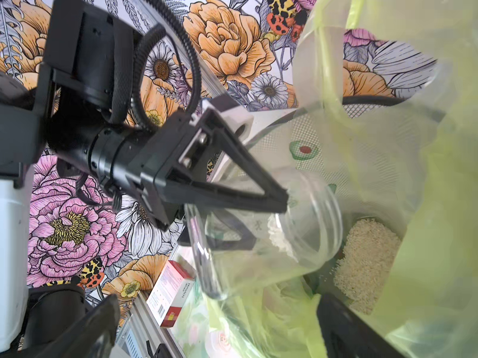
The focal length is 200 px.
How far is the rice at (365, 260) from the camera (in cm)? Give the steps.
Real size ≈ 12.7 cm
Opposite edges: (350, 298), (381, 223)
Size in the image = sqrt((381 - 350)^2 + (298 - 223)^2) = 81 px
Depth = focal length * real size / size in the image = 200 * 12.7 / 81 = 31.4 cm
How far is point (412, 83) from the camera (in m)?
0.392
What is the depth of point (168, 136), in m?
0.133
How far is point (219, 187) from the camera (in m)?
0.128
